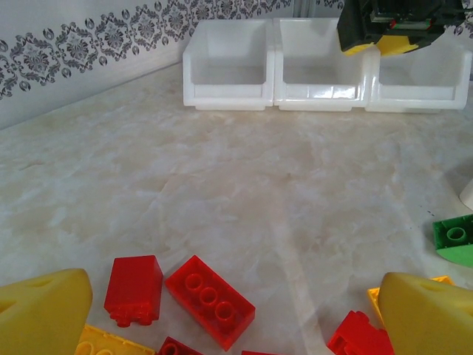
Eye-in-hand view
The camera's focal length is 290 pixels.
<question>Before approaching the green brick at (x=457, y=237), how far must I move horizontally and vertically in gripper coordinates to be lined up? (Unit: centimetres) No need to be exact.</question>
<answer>Right: 19 centimetres, down: 8 centimetres.</answer>
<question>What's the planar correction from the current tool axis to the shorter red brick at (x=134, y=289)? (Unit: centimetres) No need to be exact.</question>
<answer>Left: 7 centimetres, down: 9 centimetres.</answer>
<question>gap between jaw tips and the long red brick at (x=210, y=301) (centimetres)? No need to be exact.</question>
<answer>~13 centimetres.</answer>
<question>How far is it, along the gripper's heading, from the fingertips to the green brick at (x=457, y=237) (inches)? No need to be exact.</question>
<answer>~5 inches.</answer>
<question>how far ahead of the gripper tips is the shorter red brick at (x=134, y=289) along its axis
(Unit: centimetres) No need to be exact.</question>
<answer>~8 centimetres.</answer>
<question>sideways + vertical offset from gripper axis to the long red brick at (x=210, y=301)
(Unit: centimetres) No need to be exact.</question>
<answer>Left: 2 centimetres, down: 10 centimetres.</answer>
